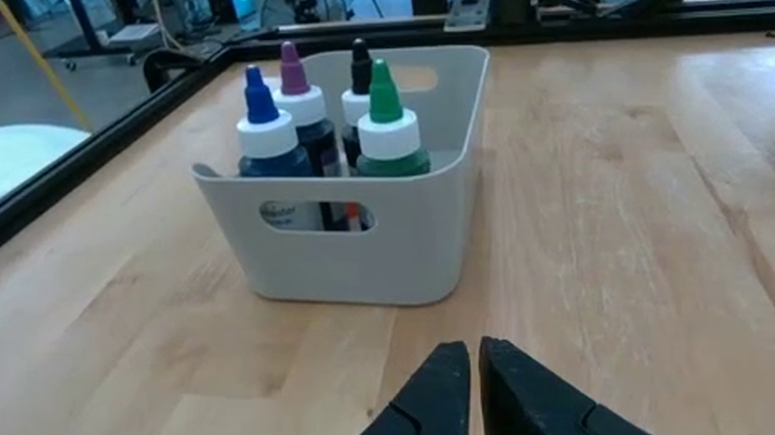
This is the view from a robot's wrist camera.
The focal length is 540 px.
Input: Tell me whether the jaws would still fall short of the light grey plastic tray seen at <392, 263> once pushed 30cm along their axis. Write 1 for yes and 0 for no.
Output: 0
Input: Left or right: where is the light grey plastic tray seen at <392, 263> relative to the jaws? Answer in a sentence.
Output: Relative to my fingers, the light grey plastic tray seen at <392, 263> is on my left.
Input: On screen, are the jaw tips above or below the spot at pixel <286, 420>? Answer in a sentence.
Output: The jaw tips appear above the spot at pixel <286, 420> in the frame.
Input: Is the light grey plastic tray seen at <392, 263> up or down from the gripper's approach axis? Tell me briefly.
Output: It's down in the gripper's frame.
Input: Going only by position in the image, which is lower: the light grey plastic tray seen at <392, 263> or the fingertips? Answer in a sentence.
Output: The fingertips are lower in the image.
